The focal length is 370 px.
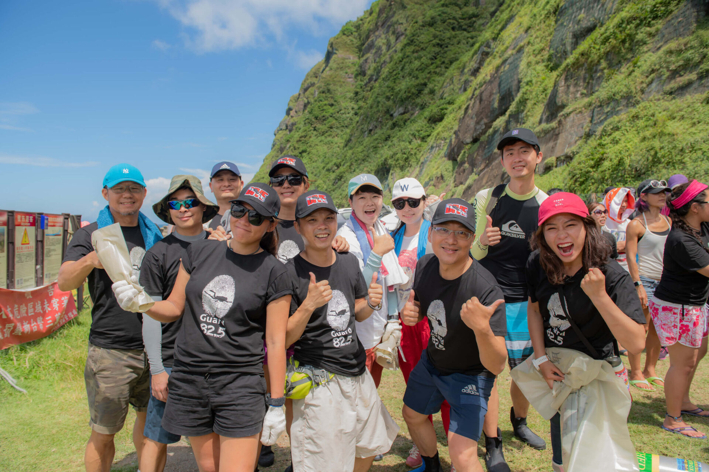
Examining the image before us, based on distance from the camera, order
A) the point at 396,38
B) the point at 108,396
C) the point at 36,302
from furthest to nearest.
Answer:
the point at 396,38 → the point at 36,302 → the point at 108,396

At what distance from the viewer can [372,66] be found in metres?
59.7

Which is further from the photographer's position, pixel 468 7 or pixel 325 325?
pixel 468 7

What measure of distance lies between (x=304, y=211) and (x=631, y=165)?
1024cm

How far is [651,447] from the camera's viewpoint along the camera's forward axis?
3.53 meters

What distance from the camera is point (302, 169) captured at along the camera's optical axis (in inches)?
136

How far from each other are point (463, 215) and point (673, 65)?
11446 millimetres

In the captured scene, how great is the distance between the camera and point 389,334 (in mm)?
3033

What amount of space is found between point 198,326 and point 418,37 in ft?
154

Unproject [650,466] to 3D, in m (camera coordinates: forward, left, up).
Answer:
(2.32, -1.83, -1.43)

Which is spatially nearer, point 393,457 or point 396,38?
point 393,457

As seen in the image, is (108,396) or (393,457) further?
(393,457)

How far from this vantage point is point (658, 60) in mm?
10383

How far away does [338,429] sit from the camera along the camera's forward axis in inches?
97.5

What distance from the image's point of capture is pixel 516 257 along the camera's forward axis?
11.1 feet

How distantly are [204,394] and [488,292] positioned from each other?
197cm

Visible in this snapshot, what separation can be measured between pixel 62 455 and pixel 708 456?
621 cm

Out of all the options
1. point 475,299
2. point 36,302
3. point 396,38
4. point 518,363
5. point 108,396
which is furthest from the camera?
point 396,38

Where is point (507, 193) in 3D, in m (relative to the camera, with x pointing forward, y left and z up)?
(3.54, -1.45, 0.40)

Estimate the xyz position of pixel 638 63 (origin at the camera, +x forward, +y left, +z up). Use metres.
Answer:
(11.08, -8.40, 5.09)

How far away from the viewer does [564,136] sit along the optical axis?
43.6 ft

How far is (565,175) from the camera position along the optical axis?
12078mm

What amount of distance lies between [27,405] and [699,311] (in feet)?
25.6
